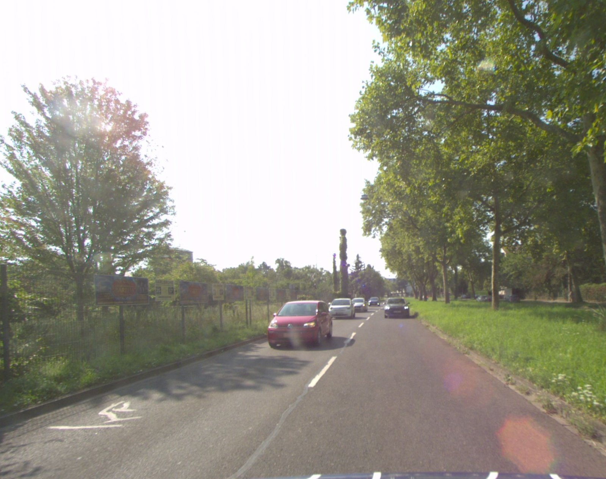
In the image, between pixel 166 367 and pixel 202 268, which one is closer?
pixel 166 367

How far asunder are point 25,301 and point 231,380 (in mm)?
4302

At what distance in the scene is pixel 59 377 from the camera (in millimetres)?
7270

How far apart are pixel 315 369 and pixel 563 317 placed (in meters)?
11.0

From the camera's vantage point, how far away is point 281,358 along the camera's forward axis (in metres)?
9.68

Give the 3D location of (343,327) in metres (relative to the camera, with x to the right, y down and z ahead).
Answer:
(2.25, 4.68, 18.07)

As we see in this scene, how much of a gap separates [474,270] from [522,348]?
7439 cm

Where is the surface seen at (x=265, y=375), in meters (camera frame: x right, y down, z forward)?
(-0.77, 2.96, 7.50)

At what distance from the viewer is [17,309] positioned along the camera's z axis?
7.10 metres

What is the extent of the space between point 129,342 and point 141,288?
54.7 inches

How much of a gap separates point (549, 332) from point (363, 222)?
26.2 meters

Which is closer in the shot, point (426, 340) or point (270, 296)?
point (426, 340)

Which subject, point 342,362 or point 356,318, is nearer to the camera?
point 342,362

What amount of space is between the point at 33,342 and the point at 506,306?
24.0 metres

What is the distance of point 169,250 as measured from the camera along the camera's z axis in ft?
65.9

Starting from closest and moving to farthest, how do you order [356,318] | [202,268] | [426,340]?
1. [426,340]
2. [356,318]
3. [202,268]

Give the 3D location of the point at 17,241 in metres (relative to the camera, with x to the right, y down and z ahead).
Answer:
(-10.76, 0.32, 16.47)

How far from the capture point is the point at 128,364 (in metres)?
8.13

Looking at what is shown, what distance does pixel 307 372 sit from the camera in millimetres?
7497

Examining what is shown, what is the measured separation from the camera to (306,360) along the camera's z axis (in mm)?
9045

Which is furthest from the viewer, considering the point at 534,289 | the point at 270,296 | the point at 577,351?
the point at 534,289

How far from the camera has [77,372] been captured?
23.7 feet

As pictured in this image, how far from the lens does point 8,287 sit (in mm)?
7197
